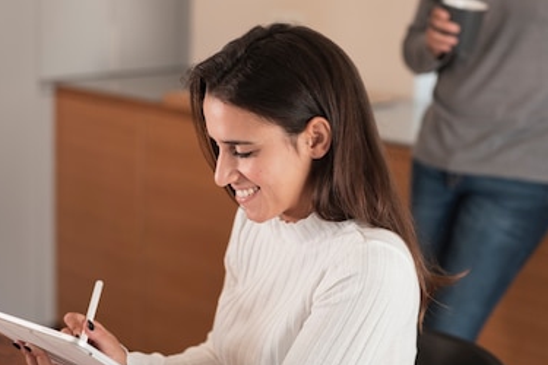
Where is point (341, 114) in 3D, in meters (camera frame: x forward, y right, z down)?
(1.44, 0.08, -0.08)

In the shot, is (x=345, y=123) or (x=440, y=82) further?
(x=440, y=82)

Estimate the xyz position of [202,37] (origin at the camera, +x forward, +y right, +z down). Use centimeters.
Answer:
(366, -21, -43)

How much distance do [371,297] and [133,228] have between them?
197 centimetres

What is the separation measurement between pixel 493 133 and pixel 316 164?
93cm

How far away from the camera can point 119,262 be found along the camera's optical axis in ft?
11.0

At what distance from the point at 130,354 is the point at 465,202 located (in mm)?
970

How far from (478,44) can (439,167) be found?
250 mm

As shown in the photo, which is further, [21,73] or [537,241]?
[21,73]

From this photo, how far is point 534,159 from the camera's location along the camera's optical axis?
7.57 ft

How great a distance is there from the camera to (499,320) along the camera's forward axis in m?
2.58

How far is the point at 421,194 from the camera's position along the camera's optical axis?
8.02 ft

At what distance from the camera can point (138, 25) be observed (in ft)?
11.8

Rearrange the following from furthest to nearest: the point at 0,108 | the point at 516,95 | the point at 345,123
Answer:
the point at 0,108 > the point at 516,95 > the point at 345,123

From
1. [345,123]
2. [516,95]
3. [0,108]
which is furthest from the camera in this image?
[0,108]

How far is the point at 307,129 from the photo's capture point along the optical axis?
4.72ft

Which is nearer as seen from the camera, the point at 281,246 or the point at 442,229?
the point at 281,246

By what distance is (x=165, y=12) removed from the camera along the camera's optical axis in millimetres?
3672

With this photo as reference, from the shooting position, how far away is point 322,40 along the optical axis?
4.80ft

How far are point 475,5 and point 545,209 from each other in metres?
0.42

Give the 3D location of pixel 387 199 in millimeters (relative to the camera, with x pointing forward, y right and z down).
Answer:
(1486, 138, 20)

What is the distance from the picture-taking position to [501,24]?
7.62ft

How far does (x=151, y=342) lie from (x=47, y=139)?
638 millimetres
